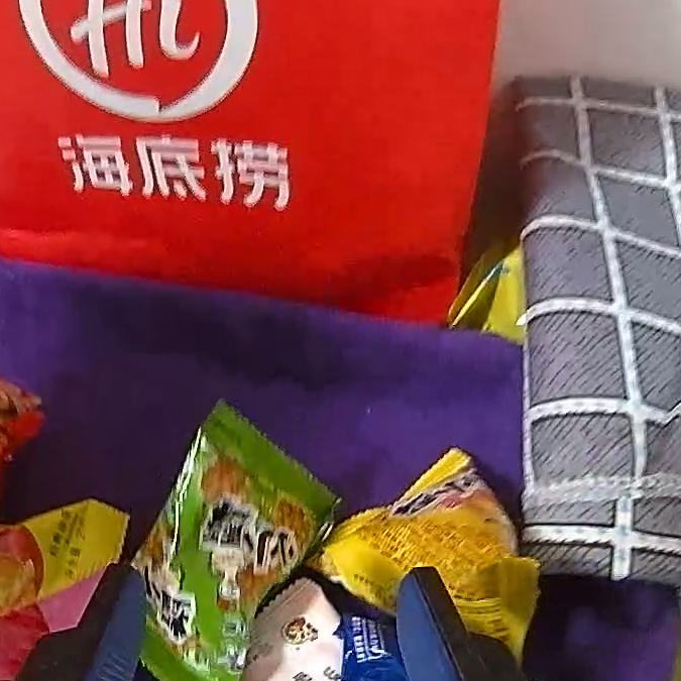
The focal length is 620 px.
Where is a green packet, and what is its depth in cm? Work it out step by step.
Pixel: (229, 542)
Opposite edges: (152, 674), (280, 449)
Size in pixels = √((280 − 152)² + (674 − 449)²) = 259 px
Physical size ≈ 8.0 cm
Depth = focal length × physical size ÷ size in pixels = 620 × 8.0 ÷ 259 = 19.2 cm
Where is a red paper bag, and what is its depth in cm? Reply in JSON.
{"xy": [199, 17], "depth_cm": 15.9}
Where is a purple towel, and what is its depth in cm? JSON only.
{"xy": [218, 380], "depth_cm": 25.9}
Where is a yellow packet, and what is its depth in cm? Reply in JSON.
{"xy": [431, 531], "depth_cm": 17.4}
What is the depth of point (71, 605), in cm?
18.9
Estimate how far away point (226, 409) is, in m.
0.182
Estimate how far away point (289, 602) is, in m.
0.199
